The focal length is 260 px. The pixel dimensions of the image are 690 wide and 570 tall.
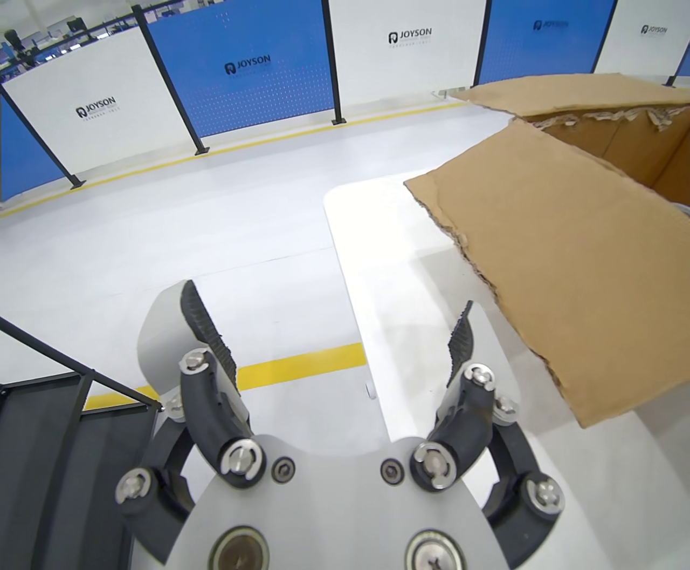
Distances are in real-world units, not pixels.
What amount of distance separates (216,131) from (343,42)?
139.8 cm

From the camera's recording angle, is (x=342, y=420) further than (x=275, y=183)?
No

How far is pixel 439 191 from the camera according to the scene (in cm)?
22.3

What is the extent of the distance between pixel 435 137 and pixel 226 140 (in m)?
1.984

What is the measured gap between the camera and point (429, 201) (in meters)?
0.223

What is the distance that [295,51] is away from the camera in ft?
6.904

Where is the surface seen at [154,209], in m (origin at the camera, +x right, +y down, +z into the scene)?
(-1.368, -0.620, 1.912)

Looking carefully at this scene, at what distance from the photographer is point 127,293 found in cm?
137.6

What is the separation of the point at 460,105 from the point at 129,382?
3.489 metres

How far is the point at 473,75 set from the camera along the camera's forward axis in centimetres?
243.2

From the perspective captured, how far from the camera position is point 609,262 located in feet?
0.447

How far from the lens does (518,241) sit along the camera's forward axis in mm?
168

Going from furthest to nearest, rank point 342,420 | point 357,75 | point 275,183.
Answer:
point 357,75, point 275,183, point 342,420

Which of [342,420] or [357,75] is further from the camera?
[357,75]

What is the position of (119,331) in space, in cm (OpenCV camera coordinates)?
(-105.7, 19.5, 122.2)

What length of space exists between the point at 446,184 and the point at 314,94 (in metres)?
2.800

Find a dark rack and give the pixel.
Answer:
(48,431)

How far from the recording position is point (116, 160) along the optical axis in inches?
96.31
